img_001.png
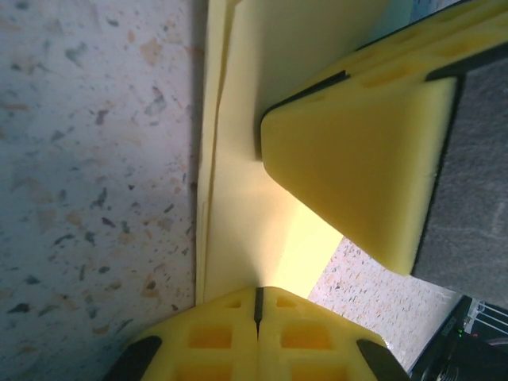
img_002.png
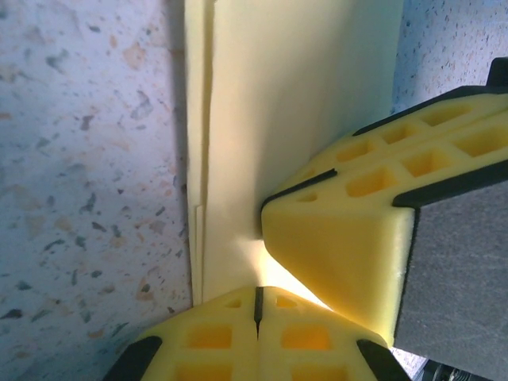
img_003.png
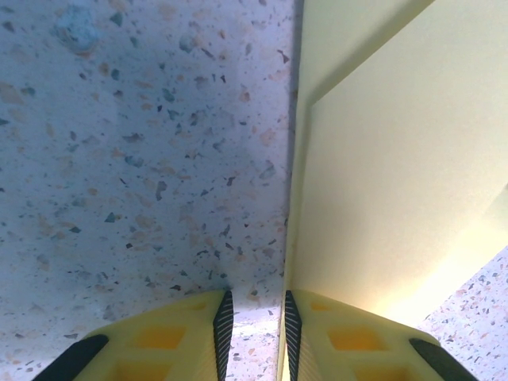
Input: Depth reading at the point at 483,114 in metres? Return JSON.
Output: {"value_m": 0.090}
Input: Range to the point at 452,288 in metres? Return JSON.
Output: {"value_m": 0.115}
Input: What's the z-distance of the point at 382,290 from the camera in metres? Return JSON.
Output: {"value_m": 0.106}
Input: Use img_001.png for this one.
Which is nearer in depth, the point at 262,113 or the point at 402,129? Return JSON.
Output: {"value": "point at 402,129"}
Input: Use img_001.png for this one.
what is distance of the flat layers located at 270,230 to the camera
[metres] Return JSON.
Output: {"value_m": 0.090}
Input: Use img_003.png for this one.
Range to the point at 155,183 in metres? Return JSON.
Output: {"value_m": 0.075}
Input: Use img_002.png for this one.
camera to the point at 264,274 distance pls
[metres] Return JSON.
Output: {"value_m": 0.094}
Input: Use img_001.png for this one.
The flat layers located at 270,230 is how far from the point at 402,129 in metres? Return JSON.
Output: {"value_m": 0.053}
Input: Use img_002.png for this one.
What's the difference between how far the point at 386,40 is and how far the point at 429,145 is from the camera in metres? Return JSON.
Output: {"value_m": 0.040}
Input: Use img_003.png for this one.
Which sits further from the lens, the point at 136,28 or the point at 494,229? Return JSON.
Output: {"value": "point at 494,229"}
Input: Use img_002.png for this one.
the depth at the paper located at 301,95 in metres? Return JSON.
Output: {"value_m": 0.085}
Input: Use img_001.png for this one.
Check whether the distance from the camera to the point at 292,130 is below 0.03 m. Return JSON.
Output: {"value": false}
